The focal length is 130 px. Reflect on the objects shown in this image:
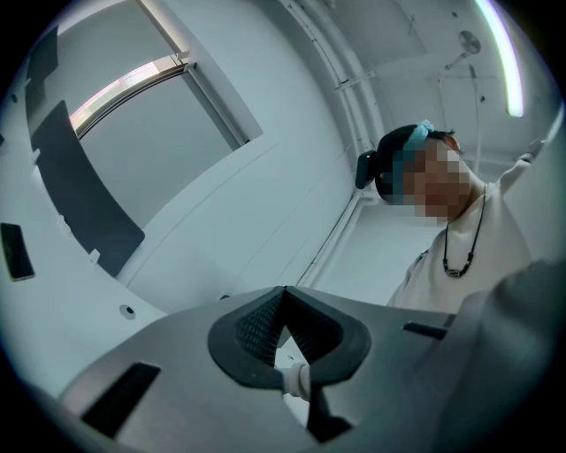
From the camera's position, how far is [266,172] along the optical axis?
2.559 feet

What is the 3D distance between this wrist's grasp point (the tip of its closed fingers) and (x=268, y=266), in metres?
0.820

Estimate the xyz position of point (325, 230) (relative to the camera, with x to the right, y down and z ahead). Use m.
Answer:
(0.424, 0.064, 1.272)

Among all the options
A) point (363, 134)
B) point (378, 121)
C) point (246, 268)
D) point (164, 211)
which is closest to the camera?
point (164, 211)

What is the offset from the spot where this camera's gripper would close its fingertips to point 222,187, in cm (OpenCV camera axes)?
(-30.6, -23.9, 51.4)

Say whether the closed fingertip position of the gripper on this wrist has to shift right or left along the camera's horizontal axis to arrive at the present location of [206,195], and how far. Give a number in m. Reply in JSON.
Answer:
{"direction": "left", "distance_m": 0.358}

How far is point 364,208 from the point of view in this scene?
159.5 centimetres

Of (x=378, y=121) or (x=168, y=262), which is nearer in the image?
(x=168, y=262)

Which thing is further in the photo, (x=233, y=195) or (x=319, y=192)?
(x=319, y=192)

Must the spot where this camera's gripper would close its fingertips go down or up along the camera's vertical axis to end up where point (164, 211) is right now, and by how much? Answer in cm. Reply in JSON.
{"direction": "up", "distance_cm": 10.4}

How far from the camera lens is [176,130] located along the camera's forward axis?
561 mm

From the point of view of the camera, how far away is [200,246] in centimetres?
58.9

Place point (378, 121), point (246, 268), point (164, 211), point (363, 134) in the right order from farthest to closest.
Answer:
1. point (363, 134)
2. point (378, 121)
3. point (246, 268)
4. point (164, 211)

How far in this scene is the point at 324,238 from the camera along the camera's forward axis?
1277mm

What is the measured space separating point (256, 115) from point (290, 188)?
52.7 centimetres

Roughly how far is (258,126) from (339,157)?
0.994m

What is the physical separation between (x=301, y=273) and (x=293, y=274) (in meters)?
0.102

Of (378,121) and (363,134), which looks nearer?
(378,121)

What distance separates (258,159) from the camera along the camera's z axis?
28.91 inches

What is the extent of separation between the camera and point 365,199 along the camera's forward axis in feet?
5.131

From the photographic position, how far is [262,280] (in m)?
0.865

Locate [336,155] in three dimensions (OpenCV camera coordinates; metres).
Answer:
(0.582, -0.733, 1.270)

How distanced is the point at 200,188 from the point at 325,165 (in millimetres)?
1065

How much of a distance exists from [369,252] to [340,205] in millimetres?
587

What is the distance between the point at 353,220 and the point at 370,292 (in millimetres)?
829

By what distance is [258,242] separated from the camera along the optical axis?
813 millimetres

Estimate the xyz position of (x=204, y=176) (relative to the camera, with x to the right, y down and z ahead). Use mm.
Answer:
(-355, -219, 545)
